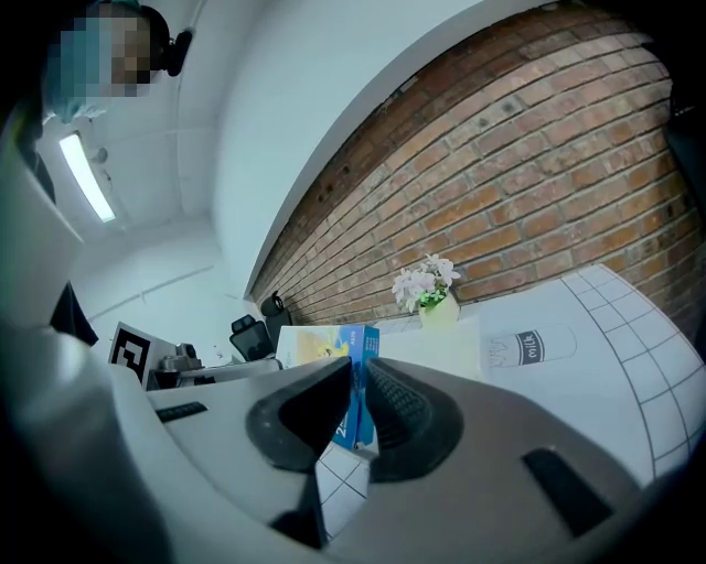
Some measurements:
<question>How far away from the viewer does point column 322, row 225 sit?</question>
<answer>Roughly 779 millimetres</answer>
<question>Tell me how far into the scene point column 269, row 315 sits, measured from the camera.</question>
<answer>Roughly 1294 millimetres</answer>
<question>I'd like to know the distance between point column 322, row 225 and point column 415, row 261.</question>
<answer>Roughly 479 millimetres</answer>
